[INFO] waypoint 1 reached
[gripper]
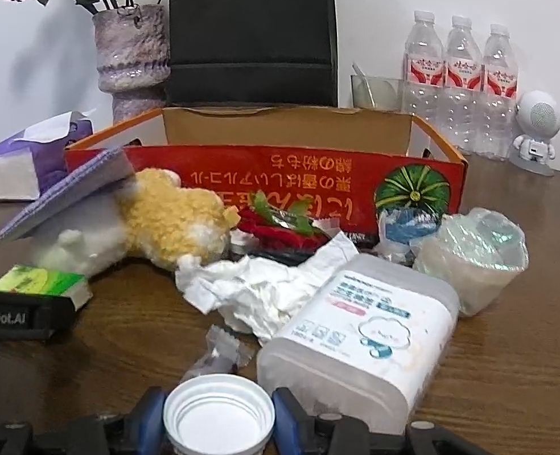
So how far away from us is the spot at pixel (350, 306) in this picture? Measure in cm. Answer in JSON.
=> {"result_cm": 17.1}
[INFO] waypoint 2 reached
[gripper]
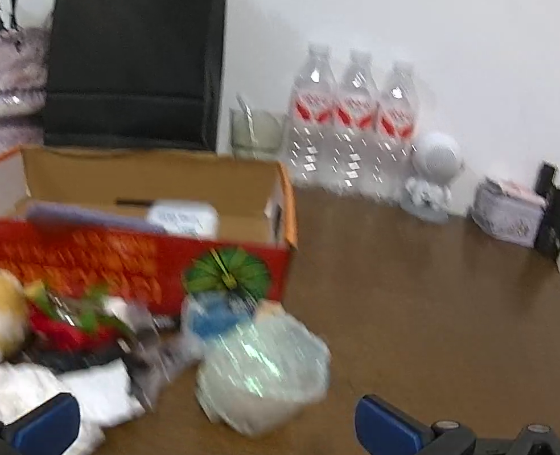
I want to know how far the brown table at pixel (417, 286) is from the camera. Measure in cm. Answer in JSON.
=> {"result_cm": 41.2}
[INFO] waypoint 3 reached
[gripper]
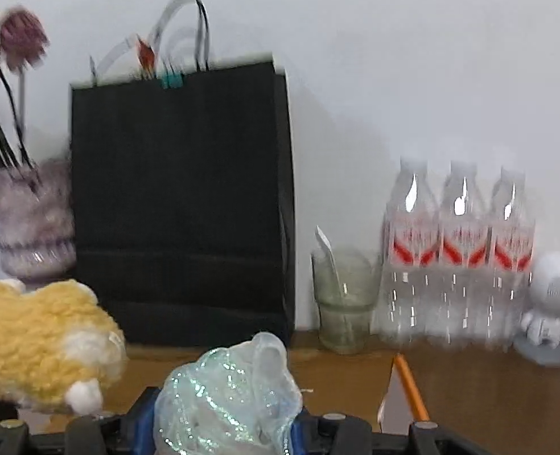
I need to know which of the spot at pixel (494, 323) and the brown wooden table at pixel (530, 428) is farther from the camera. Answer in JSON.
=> {"result": "spot at pixel (494, 323)"}
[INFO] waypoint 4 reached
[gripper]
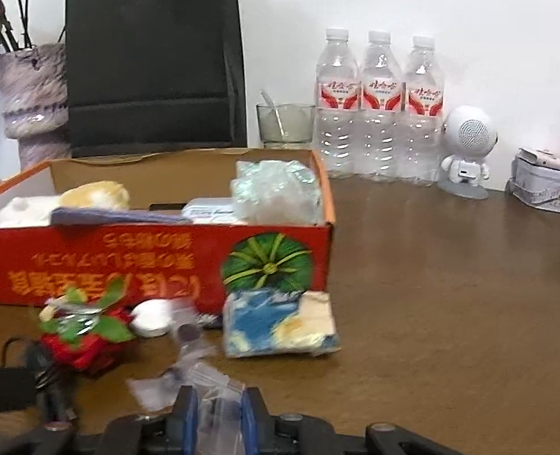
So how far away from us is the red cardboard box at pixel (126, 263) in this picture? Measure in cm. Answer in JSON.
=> {"result_cm": 27.0}
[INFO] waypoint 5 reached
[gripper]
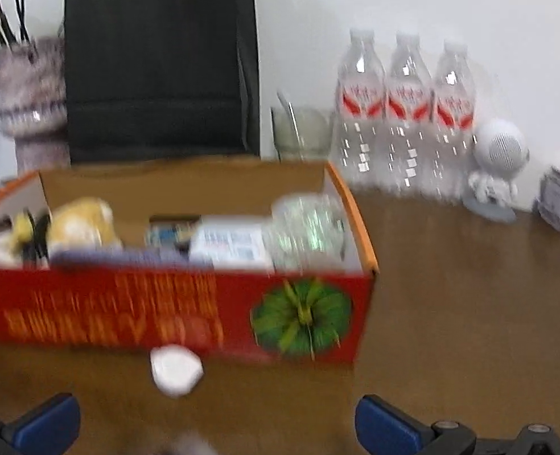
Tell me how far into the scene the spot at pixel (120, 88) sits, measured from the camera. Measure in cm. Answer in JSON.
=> {"result_cm": 51.4}
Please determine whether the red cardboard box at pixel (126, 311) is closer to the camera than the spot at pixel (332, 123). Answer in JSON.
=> {"result": true}
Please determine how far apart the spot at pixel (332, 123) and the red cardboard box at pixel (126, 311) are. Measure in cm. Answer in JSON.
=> {"result_cm": 42.0}
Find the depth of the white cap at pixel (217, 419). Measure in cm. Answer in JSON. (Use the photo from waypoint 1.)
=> {"result_cm": 10.9}
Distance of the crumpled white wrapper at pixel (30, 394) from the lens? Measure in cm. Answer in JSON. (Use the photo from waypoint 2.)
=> {"result_cm": 16.9}
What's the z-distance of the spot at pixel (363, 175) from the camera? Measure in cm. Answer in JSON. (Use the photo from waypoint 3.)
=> {"result_cm": 51.7}
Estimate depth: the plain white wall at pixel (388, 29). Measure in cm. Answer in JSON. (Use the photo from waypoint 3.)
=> {"result_cm": 47.2}
